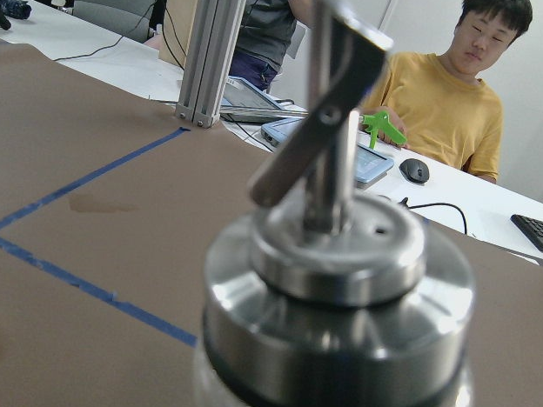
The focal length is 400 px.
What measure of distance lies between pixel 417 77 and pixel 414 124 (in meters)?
0.165

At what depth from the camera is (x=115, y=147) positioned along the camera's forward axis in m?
0.533

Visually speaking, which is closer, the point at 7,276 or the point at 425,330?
the point at 425,330

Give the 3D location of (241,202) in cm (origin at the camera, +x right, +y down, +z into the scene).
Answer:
(-3.8, -0.2, 50.7)

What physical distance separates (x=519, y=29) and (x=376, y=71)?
1416 mm

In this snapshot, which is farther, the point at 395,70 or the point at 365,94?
the point at 395,70

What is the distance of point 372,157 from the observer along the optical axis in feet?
3.334

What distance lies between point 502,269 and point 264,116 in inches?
26.16

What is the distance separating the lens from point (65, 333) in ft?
0.940

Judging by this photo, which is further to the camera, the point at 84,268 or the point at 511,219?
the point at 511,219

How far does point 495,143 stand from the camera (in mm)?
1401

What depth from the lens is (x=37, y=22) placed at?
129.3cm

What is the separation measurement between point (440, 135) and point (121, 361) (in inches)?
52.64

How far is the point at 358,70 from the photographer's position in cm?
10.8

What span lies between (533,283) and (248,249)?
22.44 inches

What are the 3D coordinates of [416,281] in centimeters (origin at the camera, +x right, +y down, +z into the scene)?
(4.5, 2.4, 12.4)

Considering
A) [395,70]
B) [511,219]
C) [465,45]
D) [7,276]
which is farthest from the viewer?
[395,70]

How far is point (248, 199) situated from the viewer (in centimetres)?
51.9

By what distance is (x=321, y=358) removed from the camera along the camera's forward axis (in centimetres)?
11.0

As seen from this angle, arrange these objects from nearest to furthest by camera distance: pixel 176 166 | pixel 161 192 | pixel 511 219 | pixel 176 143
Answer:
1. pixel 161 192
2. pixel 176 166
3. pixel 176 143
4. pixel 511 219

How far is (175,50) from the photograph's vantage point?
128.8cm

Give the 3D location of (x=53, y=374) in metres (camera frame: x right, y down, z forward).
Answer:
(-0.140, 0.110, 0.259)

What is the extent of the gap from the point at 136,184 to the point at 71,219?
97 millimetres
